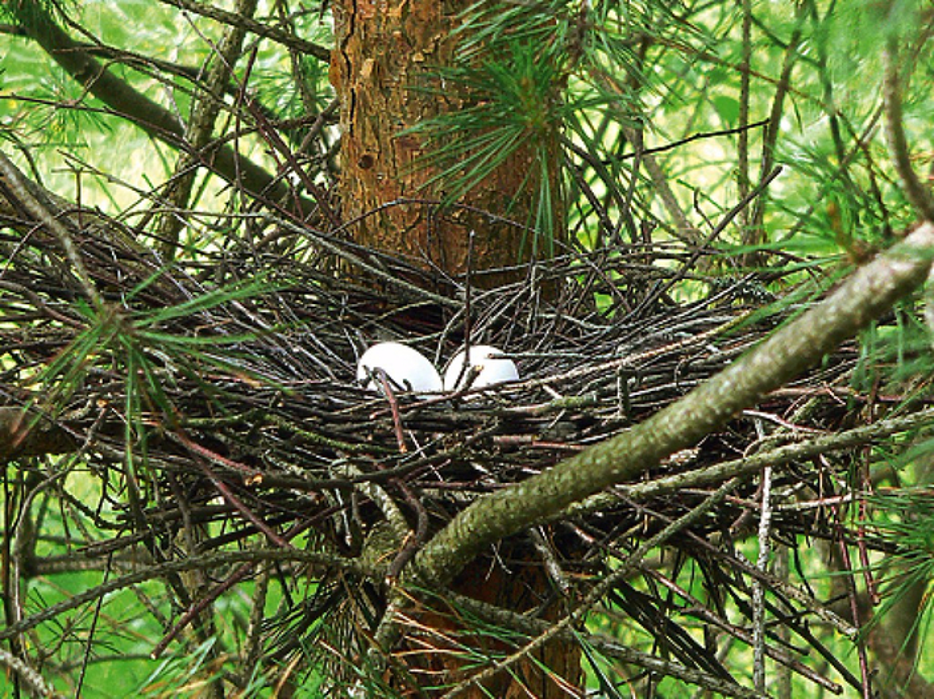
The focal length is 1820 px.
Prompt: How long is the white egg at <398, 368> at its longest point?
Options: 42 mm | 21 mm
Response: 42 mm

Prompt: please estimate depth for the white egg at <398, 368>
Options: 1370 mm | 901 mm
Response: 901 mm

